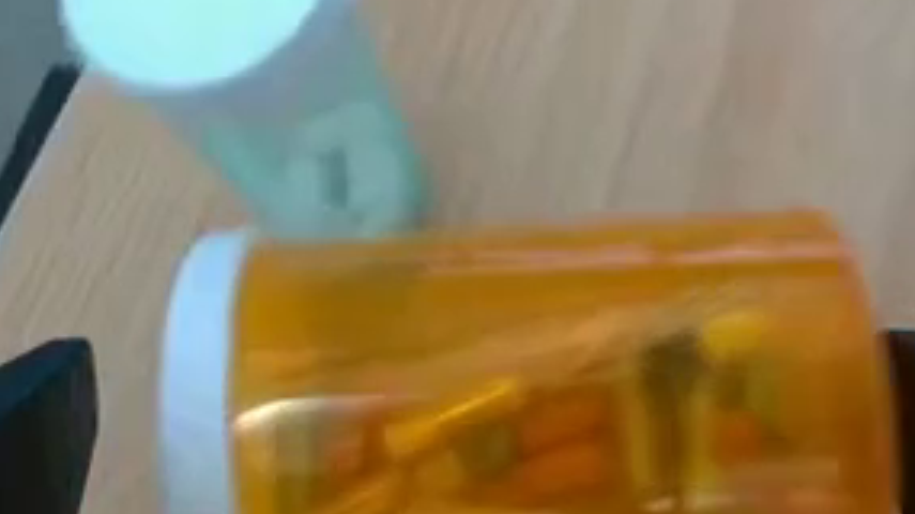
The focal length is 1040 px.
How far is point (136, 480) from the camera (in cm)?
13.8
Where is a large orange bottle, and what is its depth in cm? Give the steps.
Location: (537, 419)
Endpoints: (161, 443), (889, 414)
Span in the image = sqrt((889 - 161)**2 + (443 - 414)**2) = 729 px
Real span ~ 6.9 cm
Depth = focal length * real span / span in the image = 1040 * 6.9 / 729 = 9.8 cm
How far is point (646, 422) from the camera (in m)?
0.097
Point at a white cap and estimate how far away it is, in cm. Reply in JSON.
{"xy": [200, 499], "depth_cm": 9.8}
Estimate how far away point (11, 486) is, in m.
0.087
